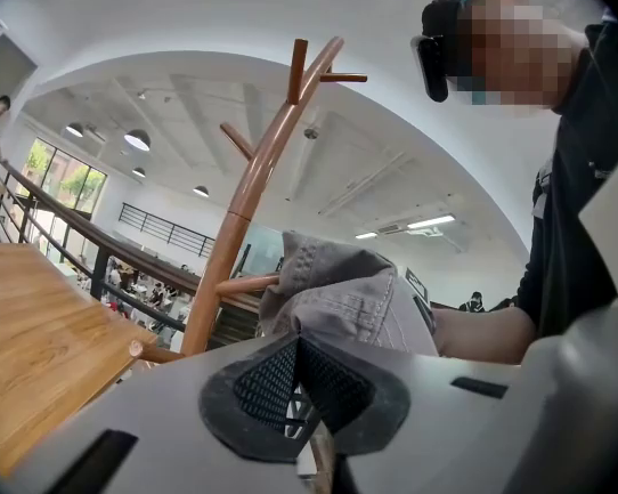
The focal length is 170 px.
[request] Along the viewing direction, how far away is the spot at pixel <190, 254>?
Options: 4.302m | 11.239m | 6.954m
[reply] 4.302m
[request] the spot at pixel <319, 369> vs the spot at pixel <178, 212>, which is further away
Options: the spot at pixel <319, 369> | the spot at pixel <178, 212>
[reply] the spot at pixel <178, 212>
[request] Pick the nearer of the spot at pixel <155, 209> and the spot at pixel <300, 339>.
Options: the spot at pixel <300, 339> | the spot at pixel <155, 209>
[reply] the spot at pixel <300, 339>
